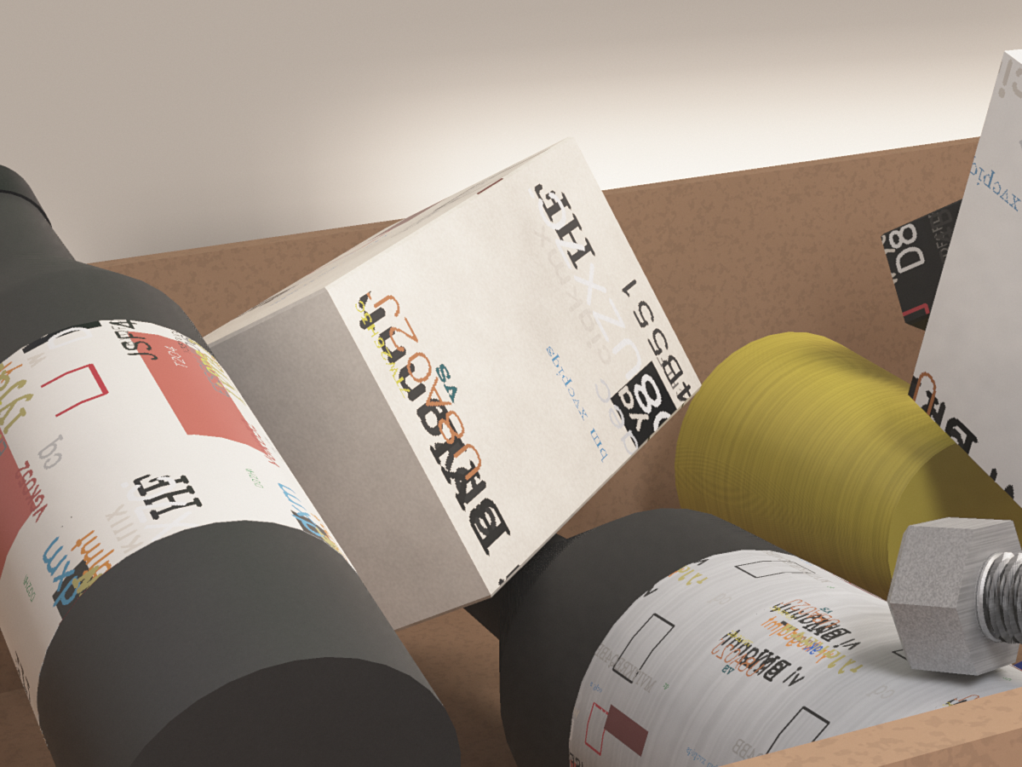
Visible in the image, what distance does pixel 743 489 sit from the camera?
1.972 ft

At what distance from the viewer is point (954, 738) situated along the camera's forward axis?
245mm

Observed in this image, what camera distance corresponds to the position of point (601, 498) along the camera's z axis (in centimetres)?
66.8

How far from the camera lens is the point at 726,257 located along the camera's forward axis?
670 mm

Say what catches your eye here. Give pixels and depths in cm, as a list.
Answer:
- box (463,381): 46.8 cm

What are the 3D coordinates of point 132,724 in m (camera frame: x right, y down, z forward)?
(-0.057, 0.052, 0.320)

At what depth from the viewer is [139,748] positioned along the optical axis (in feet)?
1.036

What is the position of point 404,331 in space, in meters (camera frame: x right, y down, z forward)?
(-0.023, -0.011, 0.456)

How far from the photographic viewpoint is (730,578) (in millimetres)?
427

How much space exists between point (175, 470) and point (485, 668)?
0.798ft

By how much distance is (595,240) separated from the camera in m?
0.538

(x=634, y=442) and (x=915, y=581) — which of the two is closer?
(x=915, y=581)

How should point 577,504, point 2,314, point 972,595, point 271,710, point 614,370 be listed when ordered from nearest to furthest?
point 271,710, point 972,595, point 2,314, point 577,504, point 614,370

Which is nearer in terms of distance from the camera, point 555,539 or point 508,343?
point 508,343

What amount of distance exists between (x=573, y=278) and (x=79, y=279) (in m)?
0.142

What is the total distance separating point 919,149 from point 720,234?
0.078 meters

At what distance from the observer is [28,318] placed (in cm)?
41.3

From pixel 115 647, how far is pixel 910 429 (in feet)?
0.941
